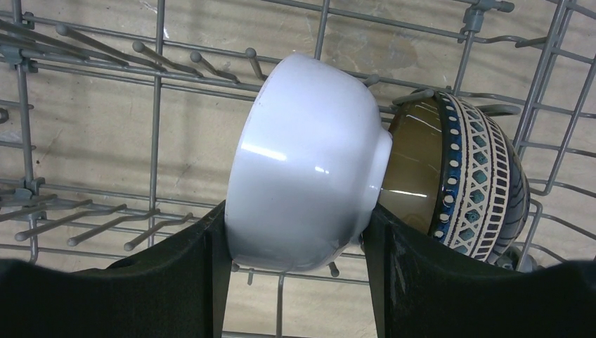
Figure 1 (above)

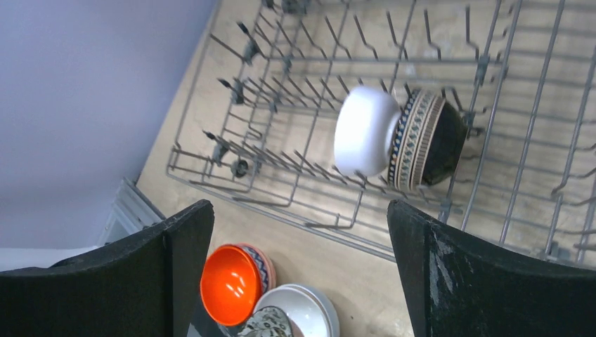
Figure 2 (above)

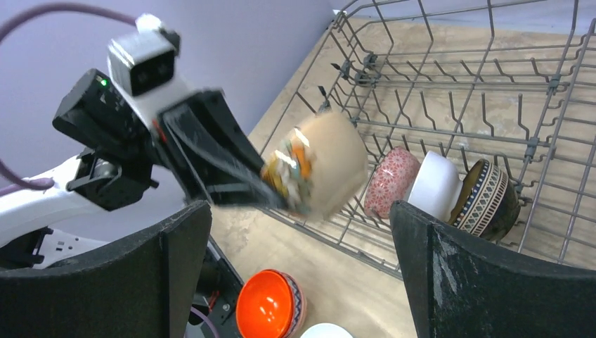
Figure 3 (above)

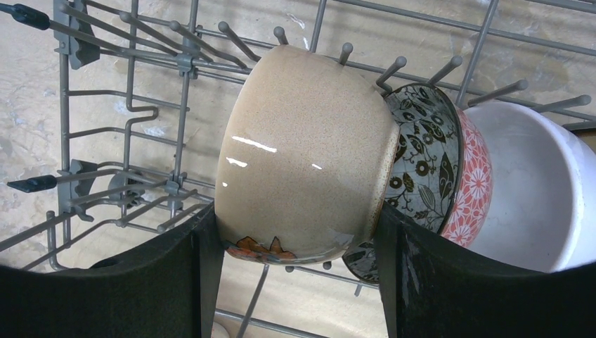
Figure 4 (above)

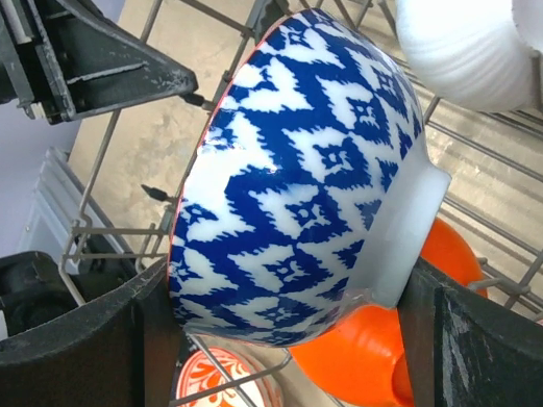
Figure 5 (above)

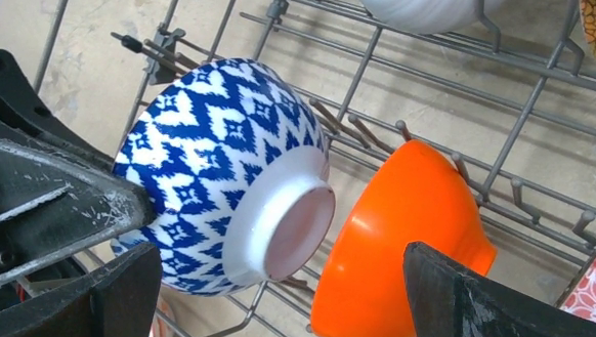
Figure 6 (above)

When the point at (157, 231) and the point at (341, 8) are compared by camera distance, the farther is the point at (341, 8).
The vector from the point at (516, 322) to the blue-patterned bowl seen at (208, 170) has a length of 11 cm.
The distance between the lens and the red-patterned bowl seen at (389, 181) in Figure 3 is 41 cm.
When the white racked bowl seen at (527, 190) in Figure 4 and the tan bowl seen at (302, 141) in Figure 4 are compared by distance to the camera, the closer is the tan bowl.
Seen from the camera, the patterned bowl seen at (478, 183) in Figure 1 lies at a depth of 13 cm.
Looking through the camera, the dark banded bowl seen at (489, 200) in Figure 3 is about 33 cm away.
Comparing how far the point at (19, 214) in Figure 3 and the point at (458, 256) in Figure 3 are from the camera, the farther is the point at (19, 214) in Figure 3.
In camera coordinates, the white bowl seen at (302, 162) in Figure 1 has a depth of 11 cm.
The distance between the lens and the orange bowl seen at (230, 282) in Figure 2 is 48 cm.
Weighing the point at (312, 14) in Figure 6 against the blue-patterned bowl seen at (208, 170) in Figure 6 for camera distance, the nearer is the blue-patterned bowl seen at (208, 170) in Figure 6.
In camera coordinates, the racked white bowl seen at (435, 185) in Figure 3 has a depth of 37 cm.
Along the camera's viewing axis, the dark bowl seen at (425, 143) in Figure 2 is 28 cm out.
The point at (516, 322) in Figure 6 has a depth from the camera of 8 cm.
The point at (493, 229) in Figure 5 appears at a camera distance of 29 cm.
